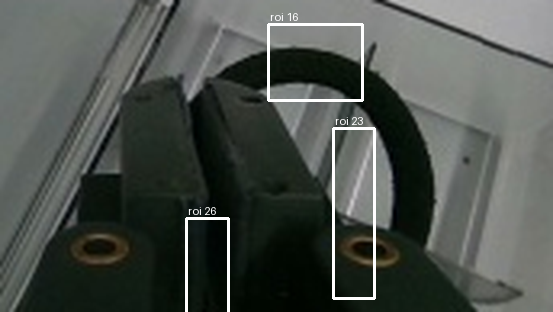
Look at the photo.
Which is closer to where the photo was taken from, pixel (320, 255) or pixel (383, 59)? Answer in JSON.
{"estimate": "pixel (320, 255)"}
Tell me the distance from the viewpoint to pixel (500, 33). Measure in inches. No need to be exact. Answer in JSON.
{"estimate_in": 11}
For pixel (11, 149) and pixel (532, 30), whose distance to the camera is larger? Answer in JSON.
{"estimate": "pixel (532, 30)"}
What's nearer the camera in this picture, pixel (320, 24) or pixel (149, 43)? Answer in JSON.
{"estimate": "pixel (149, 43)"}
